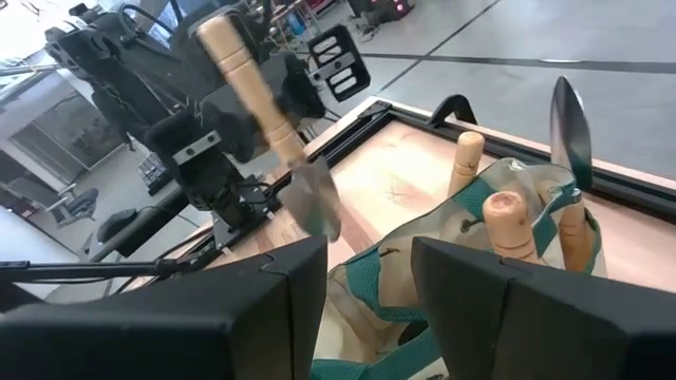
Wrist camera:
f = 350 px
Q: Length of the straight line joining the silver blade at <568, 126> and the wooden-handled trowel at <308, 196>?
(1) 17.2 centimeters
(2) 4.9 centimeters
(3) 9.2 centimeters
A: 1
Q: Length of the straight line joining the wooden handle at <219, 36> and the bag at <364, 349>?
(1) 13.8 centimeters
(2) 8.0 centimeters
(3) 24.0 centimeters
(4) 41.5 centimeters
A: 3
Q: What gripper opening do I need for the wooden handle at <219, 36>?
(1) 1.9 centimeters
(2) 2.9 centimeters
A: 1
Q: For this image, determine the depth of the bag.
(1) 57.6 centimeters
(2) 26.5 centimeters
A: 2
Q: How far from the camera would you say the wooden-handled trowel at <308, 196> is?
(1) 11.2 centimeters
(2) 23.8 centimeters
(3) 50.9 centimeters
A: 2
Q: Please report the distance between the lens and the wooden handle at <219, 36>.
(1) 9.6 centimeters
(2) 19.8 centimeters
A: 2
